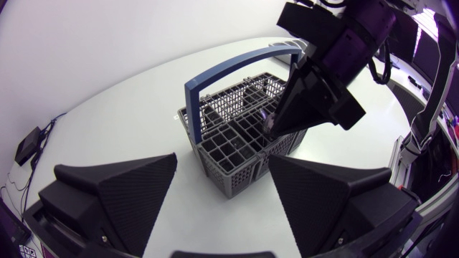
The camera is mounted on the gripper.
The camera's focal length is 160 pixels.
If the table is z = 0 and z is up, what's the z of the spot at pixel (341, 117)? 9.4 in
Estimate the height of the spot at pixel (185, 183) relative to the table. 0.0 in
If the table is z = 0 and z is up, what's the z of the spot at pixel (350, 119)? 9.4 in
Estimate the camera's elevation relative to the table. 12.0 in
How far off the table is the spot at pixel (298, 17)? 11.2 in
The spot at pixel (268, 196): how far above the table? 0.0 in
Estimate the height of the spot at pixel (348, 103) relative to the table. 9.8 in
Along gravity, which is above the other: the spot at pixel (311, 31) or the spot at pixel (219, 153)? the spot at pixel (311, 31)
